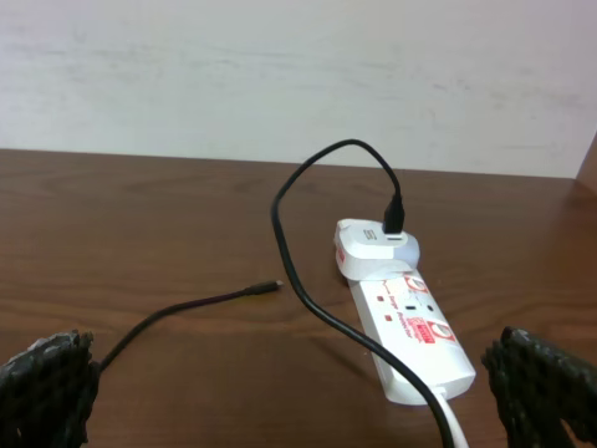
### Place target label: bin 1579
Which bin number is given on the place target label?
Bin 1579

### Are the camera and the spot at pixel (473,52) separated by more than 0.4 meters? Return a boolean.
True

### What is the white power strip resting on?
The brown tabletop

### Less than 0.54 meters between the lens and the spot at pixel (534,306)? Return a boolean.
True

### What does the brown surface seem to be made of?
Wood or a wood-look material

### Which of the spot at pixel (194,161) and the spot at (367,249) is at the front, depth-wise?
The spot at (367,249).

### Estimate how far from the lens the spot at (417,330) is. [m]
0.305 meters.

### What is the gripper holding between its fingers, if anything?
The gripper doesn't appear to be holding anything between its fingers.

